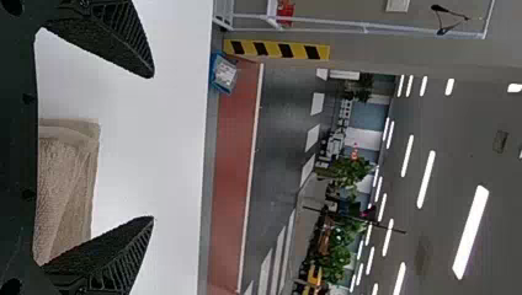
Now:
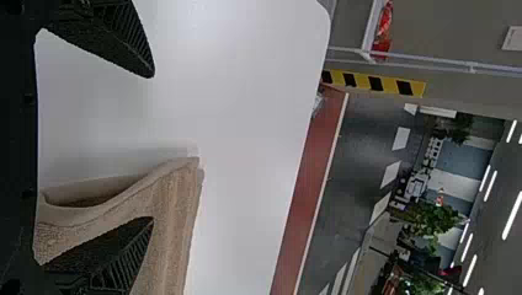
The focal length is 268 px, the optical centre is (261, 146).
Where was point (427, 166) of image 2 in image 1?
[342, 126]
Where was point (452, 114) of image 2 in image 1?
[356, 76]
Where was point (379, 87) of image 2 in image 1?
[290, 54]
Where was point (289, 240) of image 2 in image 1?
[227, 217]
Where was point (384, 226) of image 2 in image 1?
[313, 186]
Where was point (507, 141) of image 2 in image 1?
[398, 96]
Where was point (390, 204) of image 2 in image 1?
[316, 165]
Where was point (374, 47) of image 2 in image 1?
[279, 12]
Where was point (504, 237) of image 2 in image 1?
[403, 175]
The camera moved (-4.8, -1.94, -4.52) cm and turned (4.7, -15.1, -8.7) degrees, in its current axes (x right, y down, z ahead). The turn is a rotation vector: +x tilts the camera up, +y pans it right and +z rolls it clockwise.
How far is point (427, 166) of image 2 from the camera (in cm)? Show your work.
In image 1: (342, 126)
Lens distortion: small
With the camera's turn undone = (342, 126) rotated by (-4.7, 15.1, 8.7) degrees = (428, 167)
Disparity in x = 428 - 427 = 1 px, too small to triangulate
Depth ≈ 1340.7 cm
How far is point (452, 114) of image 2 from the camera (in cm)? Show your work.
In image 1: (356, 76)
Lens distortion: small
With the camera's turn undone = (356, 76) rotated by (-4.7, 15.1, 8.7) degrees = (453, 113)
Disparity in x = 453 - 452 = 1 px, too small to triangulate
Depth ≈ 768.3 cm
